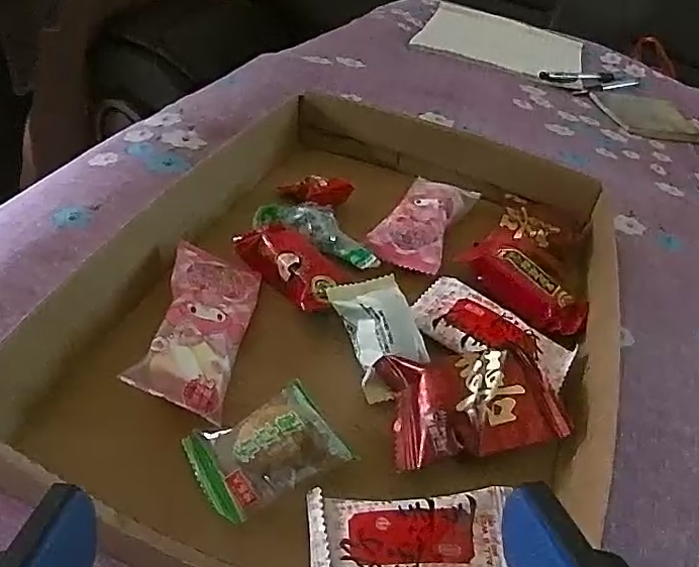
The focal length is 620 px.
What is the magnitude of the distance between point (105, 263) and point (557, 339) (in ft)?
0.677

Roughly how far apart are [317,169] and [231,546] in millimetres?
251

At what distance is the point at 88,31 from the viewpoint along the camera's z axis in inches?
50.30

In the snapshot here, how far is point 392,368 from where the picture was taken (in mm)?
236

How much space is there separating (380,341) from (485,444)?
59mm

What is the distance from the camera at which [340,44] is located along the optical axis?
57.6cm

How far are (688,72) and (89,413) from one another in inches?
63.75

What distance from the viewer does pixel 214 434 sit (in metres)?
0.207

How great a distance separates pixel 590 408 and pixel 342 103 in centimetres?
24.8

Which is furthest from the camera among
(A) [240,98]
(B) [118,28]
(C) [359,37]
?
(B) [118,28]

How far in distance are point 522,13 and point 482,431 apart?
1508mm

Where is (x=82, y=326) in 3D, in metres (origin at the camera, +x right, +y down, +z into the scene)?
(-0.107, 0.016, 0.235)

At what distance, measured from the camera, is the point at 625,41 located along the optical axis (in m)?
1.391

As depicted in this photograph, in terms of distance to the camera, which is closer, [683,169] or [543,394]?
[543,394]

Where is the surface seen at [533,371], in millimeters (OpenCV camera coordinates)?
(73, 34, 236)

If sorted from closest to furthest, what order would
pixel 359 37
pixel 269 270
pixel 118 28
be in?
1. pixel 269 270
2. pixel 359 37
3. pixel 118 28

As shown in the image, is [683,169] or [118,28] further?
[118,28]

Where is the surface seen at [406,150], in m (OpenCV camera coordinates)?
(0.036, -0.084, 0.387)

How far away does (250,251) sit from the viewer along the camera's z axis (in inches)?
11.30

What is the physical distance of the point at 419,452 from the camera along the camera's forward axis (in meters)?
0.210

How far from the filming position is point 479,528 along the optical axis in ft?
0.640

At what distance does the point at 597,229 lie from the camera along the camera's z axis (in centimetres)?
33.4

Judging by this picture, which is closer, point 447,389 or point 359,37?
point 447,389
